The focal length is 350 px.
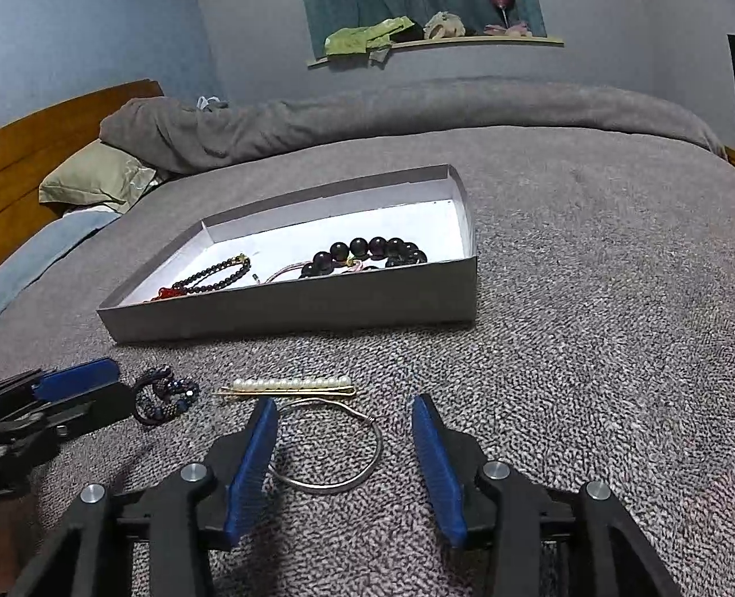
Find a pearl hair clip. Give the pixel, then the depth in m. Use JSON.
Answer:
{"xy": [289, 386], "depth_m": 0.159}

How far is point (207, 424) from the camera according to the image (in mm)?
151

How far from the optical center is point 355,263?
254 mm

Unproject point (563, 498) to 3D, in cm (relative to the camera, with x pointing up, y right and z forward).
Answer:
(-4.6, 4.7, 6.3)

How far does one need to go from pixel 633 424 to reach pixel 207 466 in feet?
0.487

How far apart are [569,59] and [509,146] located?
1.908 m

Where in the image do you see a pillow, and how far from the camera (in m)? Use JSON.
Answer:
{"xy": [100, 179], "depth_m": 0.866}

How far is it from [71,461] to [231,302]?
0.498 feet

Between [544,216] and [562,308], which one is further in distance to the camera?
[544,216]

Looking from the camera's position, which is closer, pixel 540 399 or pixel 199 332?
pixel 540 399

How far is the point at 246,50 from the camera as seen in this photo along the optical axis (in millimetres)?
1878

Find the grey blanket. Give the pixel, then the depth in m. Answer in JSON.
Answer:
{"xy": [604, 345], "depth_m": 0.141}

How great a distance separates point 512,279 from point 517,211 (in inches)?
4.45

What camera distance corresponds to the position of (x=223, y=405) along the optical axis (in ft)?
0.527

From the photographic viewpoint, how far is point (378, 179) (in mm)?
332

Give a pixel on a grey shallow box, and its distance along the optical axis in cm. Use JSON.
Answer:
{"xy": [300, 310], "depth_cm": 19.1}

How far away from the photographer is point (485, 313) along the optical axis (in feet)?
0.609

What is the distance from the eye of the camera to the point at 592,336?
0.483 feet

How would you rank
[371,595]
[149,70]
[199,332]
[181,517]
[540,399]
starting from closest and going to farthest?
[181,517] → [371,595] → [540,399] → [199,332] → [149,70]

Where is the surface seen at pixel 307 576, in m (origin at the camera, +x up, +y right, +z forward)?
(-0.091, -0.018, 0.089)

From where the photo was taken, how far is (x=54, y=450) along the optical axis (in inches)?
3.67

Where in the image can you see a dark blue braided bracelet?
(165,393)

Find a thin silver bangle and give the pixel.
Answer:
(329, 448)
